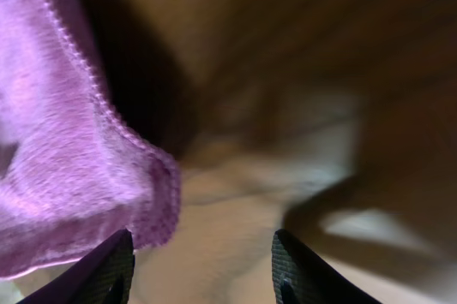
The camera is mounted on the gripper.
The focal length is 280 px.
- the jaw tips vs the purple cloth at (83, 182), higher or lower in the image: Lower
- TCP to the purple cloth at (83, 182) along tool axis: 5.4 cm
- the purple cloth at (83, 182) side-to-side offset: Left: 6.2 cm
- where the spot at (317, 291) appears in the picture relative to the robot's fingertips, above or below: Below
